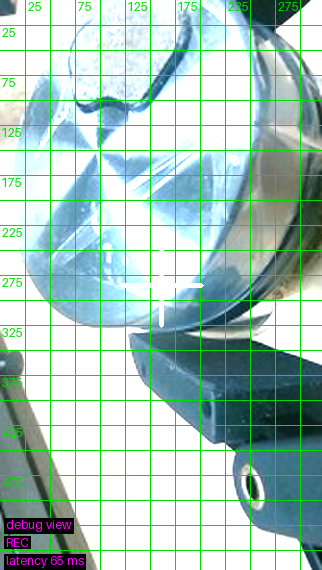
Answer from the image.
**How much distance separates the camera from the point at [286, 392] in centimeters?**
~7.3 centimeters

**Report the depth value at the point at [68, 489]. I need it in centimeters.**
~17.6 centimeters

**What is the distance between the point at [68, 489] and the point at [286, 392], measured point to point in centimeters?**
~13.1 centimeters

